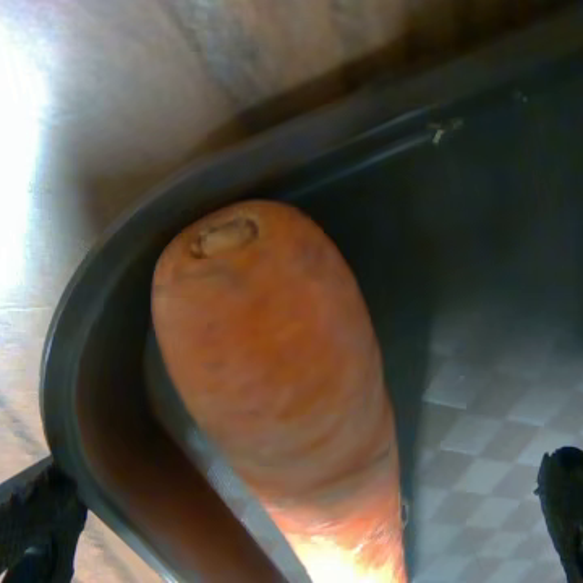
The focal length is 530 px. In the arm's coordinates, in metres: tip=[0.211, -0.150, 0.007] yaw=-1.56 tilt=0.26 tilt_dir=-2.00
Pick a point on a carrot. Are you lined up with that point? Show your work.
Carrot: pixel (271, 381)
Spot straight below the gripper: (291, 409)
Gap right in the picture ~ -0.007 m
Gap up in the picture ~ 0.027 m
Picture right, in the arm's axes = (cos(yaw), sin(yaw)) = (cos(-1.56), sin(-1.56)) = (0.011, -1.000)
Picture up, in the arm's axes = (-sin(yaw), cos(yaw)) = (1.000, 0.011)
Move = gap right * picture right + gap up * picture up = -0.007 * (0.011, -1.000) + 0.027 * (1.000, 0.011) = (0.027, 0.007) m
Target = tip + move = (0.211, -0.150) + (0.027, 0.007) = (0.238, -0.143) m
Distance to move = sqrt(0.027**2 + 0.007**2) = 0.028 m
Lined up (within 0.02 m)? 0.028 >= 0.02, so no
